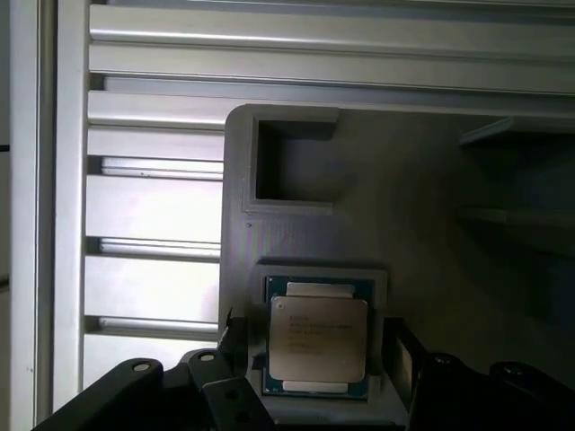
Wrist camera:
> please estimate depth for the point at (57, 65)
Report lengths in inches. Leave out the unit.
6.7
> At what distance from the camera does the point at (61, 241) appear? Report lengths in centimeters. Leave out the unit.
17.3
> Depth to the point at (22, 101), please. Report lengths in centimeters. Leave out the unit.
16.8
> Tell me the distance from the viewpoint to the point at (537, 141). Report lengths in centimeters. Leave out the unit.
14.0
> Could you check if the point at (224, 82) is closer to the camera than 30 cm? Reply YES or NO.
YES
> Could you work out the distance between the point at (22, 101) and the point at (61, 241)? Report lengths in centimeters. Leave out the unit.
6.9
